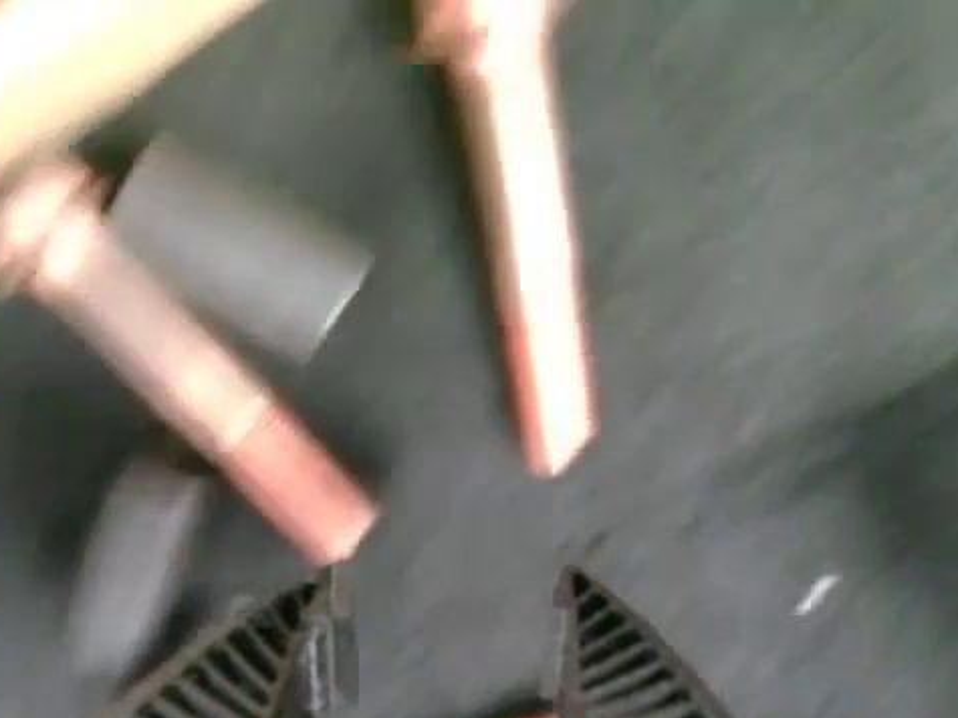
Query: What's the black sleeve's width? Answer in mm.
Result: 19 mm
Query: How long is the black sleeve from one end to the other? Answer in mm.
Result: 34 mm
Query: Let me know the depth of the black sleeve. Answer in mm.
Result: 127 mm
